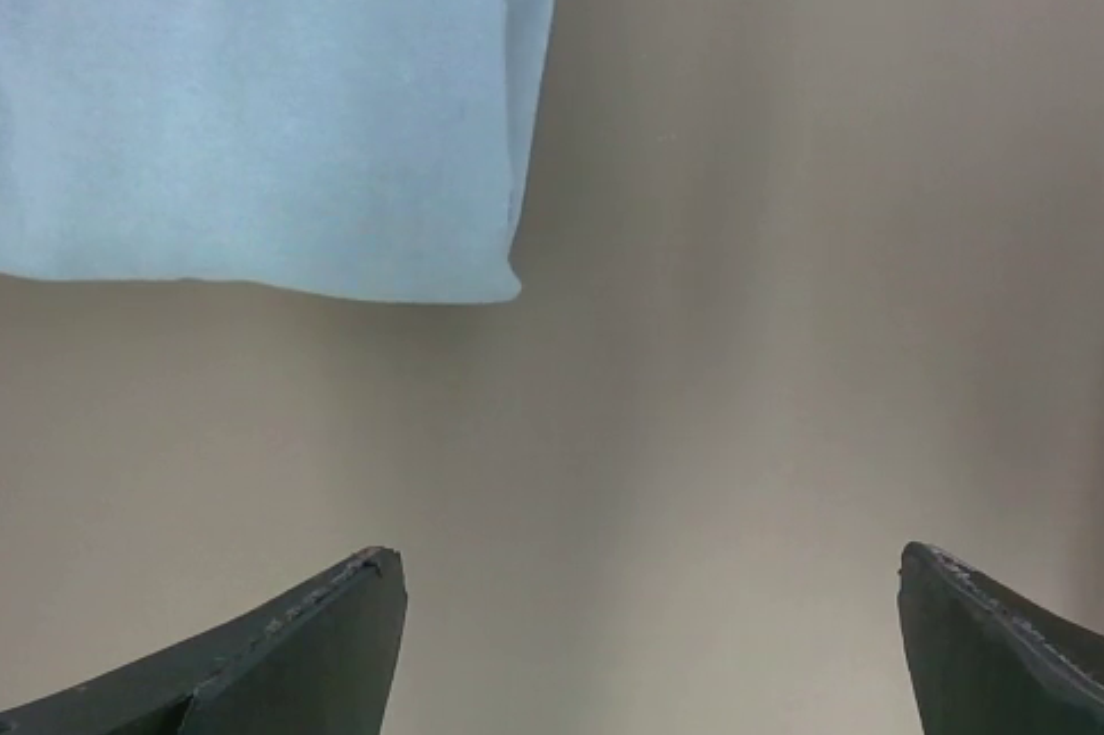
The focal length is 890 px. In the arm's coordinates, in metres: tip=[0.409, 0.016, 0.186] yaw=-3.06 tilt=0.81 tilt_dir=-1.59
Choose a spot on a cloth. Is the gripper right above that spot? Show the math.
Cloth: at (269, 94)
Where the gripper would land: (606, 477)
Offset right in the image ≈ -0.090 m
Offset up in the image ≈ 0.108 m
Image right, in the arm's axes = (cos(yaw), sin(yaw)) = (cos(-3.06), sin(-3.06)) = (-0.997, -0.082)
Image up, in the arm's axes = (-sin(yaw), cos(yaw)) = (0.082, -0.997)
Move = offset right × image right + offset up × image up = -0.090 × (-0.997, -0.082) + 0.108 × (0.082, -0.997) = (0.099, -0.100) m
Goal = tip + move = (0.409, 0.016) + (0.099, -0.100) = (0.508, -0.084) m
Length of the move = √(0.099² + (-0.100)²) = 0.141 m
Lined up (within 0.02 m)? 0.141 ≥ 0.02, so no
